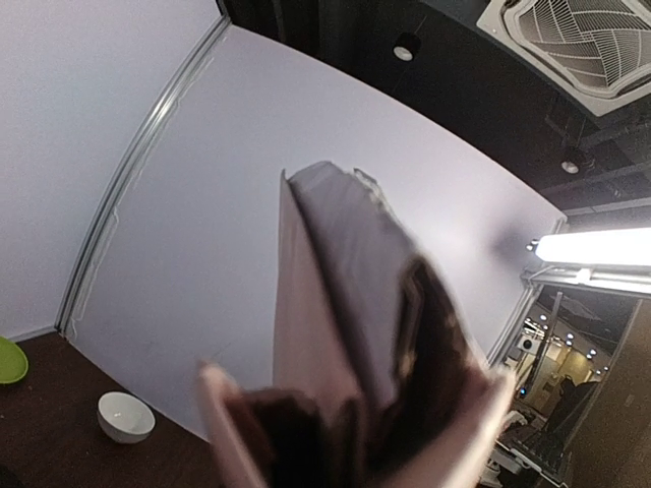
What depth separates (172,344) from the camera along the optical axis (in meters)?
0.747

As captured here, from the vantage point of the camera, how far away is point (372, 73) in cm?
318.2

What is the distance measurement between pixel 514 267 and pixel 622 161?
235.8cm

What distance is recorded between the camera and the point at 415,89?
3.063 meters

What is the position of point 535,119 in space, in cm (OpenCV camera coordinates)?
(171.4, -115.1, 242.6)

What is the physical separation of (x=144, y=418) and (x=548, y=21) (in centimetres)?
207.4

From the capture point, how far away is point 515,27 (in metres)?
1.306

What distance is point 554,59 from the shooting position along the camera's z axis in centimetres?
128.7

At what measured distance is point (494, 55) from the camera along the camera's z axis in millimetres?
2102

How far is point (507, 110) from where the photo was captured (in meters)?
2.553

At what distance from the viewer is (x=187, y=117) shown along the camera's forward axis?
76.1 centimetres

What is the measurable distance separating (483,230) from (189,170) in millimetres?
720

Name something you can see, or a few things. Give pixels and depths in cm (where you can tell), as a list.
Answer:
- white bowl (127, 416): 55.7 cm
- book (346, 306)

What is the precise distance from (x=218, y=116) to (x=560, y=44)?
5.190ft

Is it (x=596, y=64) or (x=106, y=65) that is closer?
(x=106, y=65)

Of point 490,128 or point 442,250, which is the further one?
point 490,128

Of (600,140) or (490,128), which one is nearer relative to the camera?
(600,140)

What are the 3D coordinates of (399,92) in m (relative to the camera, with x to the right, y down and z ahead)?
(0.668, -1.676, 3.226)
